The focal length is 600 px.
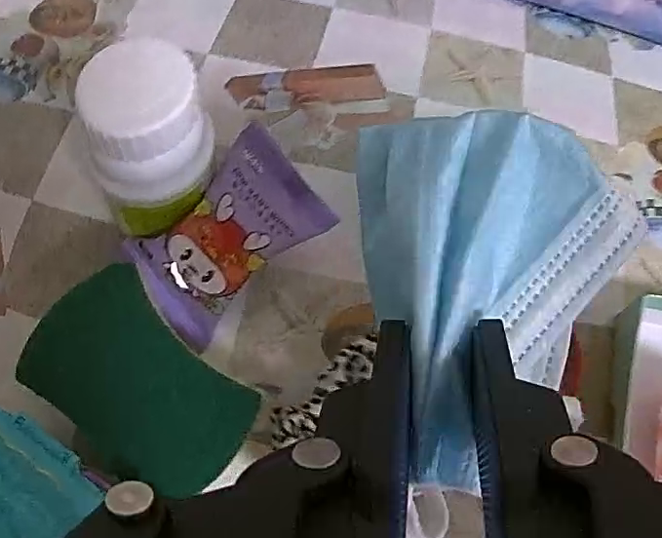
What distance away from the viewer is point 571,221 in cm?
12.4

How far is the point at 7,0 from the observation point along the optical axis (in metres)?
0.36

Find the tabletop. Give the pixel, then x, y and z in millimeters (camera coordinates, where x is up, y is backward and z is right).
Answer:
[642, 90], at (122, -362, 216)

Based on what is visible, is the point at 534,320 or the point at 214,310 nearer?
the point at 534,320

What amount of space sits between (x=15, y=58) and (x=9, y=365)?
19.9 centimetres

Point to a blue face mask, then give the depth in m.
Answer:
[486, 218], 0.119 m

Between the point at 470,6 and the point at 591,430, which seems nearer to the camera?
the point at 591,430

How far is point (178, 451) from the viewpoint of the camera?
0.23 m

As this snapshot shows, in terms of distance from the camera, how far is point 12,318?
277 millimetres

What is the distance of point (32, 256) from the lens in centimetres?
29.0

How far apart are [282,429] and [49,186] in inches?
7.11

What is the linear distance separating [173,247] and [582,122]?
0.848 feet

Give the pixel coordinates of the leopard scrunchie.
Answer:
[330,388]

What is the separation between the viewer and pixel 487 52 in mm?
363

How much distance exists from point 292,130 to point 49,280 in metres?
0.16

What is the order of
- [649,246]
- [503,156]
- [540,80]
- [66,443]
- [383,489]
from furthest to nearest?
[540,80] → [649,246] → [66,443] → [503,156] → [383,489]

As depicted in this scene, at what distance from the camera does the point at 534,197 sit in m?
0.12

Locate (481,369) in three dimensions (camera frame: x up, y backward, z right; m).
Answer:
(-0.018, -0.103, 0.026)

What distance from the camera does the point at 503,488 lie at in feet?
0.25

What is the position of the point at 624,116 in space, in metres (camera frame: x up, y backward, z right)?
(0.099, -0.352, 0.193)
